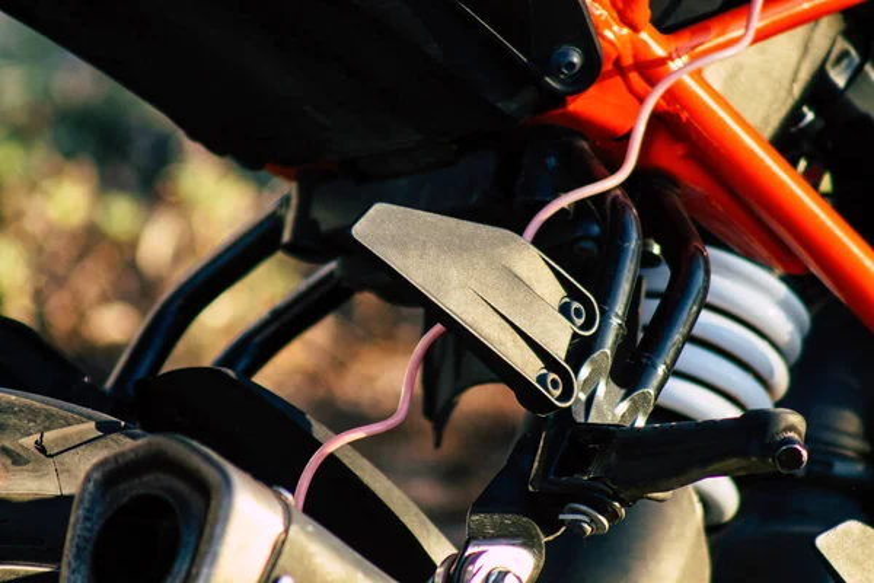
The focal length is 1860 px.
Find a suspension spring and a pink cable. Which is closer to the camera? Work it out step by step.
Suspension spring: at (731, 354), depth ≈ 105.7 cm
Pink cable: at (373, 426), depth ≈ 87.3 cm
Compare the depths: 87.3 < 105.7
Closer to the camera: pink cable
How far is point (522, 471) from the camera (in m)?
0.844
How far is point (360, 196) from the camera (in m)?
1.056
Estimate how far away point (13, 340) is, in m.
1.016
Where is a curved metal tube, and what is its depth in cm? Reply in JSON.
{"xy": [676, 290], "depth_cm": 93.8}
